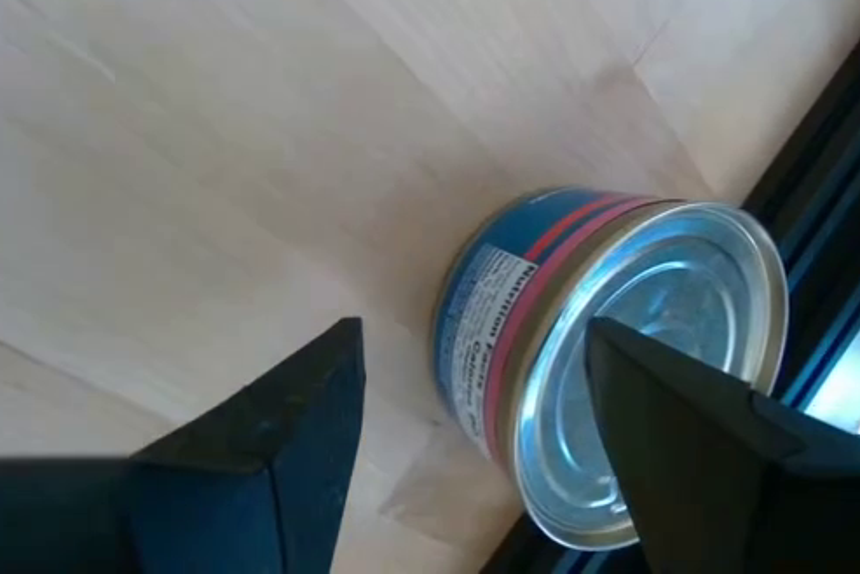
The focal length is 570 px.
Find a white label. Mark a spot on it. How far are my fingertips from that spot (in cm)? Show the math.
Where the fingertips would meet: pixel (476, 355), depth ≈ 10.9 cm
White label: pixel (505, 271), depth ≈ 13.4 cm
Forward = object depth - fingertip depth = 13.4 - 10.9 = 2.5 cm
Right of the fingertips ≈ 0.9 cm
Down from the fingertips ≈ -1.6 cm
Total distance = √(forward² + right² + down²) = √(2.5² + 0.9² + (-1.6)²) = 3.1 cm
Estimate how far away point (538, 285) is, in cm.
12.4
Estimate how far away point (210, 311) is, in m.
0.126
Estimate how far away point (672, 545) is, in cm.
7.9
